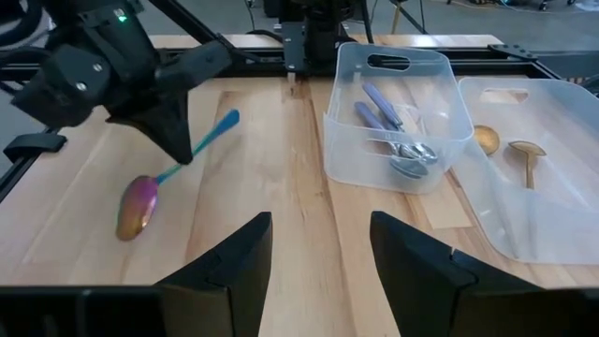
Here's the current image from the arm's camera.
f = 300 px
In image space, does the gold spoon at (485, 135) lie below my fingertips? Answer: No.
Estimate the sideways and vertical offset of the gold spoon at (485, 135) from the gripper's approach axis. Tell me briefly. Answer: Shift 22.1 cm right and 3.4 cm down.
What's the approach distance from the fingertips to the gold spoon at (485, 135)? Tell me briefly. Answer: 26.7 cm ahead.
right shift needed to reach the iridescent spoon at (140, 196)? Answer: No
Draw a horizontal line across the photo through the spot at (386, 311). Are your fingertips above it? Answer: Yes.
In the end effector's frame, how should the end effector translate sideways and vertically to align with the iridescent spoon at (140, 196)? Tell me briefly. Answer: Move the gripper 16.2 cm left and 7.0 cm down.
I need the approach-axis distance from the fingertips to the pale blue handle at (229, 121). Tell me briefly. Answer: 30.3 cm or so.
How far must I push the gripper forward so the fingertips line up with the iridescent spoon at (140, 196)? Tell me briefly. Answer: That'd be 16.9 cm.
